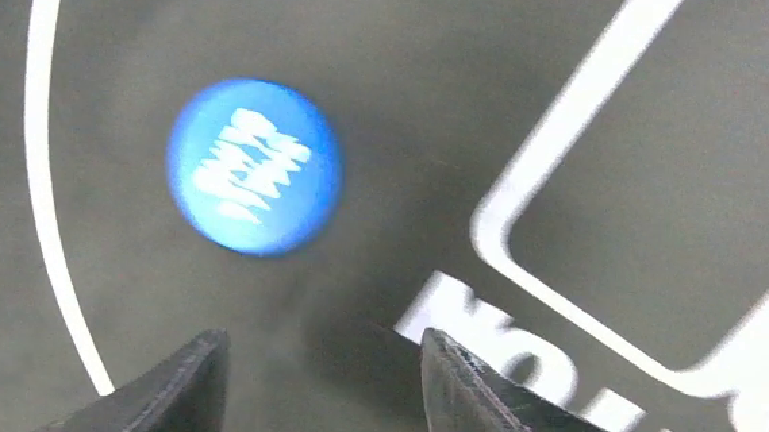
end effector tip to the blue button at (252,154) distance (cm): 6
